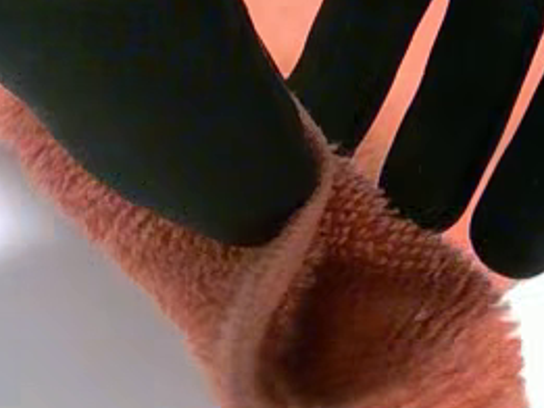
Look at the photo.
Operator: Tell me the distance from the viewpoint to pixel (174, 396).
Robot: Pixel (174, 396) sits about 19.2 cm away.
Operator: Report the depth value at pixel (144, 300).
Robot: I'd estimate 20.2 cm.
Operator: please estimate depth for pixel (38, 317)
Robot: 18.7 cm.
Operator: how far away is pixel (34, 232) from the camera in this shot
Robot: 19.7 cm from the camera.
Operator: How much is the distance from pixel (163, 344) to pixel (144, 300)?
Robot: approx 1.2 cm
